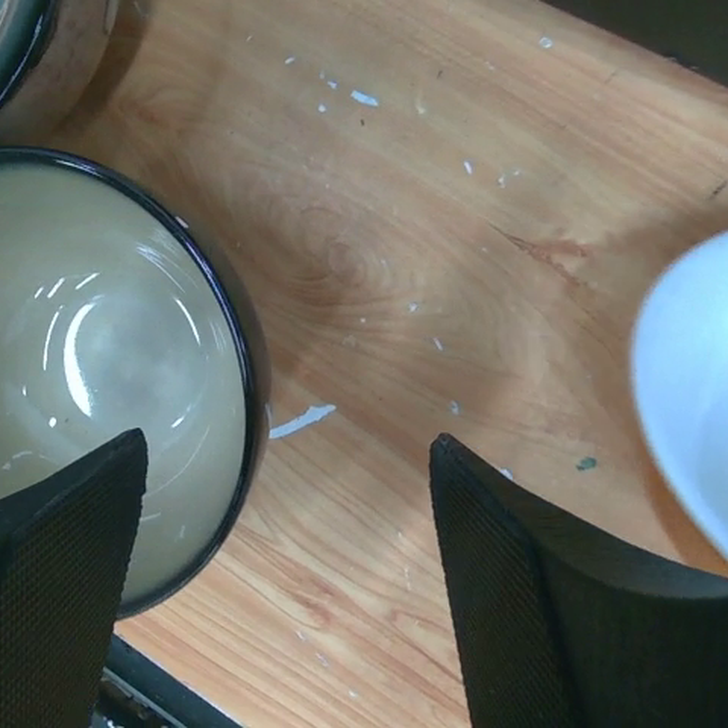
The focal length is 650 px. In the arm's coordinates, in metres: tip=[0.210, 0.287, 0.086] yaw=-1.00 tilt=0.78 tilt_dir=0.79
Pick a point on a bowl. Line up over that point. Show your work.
Bowl: pixel (38, 314)
Where the gripper would land: (339, 396)
Error right in the picture ~ -0.096 m
Error up in the picture ~ 0.027 m
Picture right, in the arm's axes = (cos(yaw), sin(yaw)) = (cos(-1.00), sin(-1.00)) = (0.540, -0.841)
Picture up, in the arm's axes = (-sin(yaw), cos(yaw)) = (0.841, 0.540)
Move = error right * picture right + error up * picture up = -0.096 * (0.540, -0.841) + 0.027 * (0.841, 0.540) = (-0.029, 0.095) m
Goal = tip + move = (0.210, 0.287) + (-0.029, 0.095) = (0.181, 0.382) m
Distance to move = sqrt((-0.029)**2 + 0.095**2) = 0.099 m
Already lined up (within 0.02 m)? 0.099 >= 0.02, so no
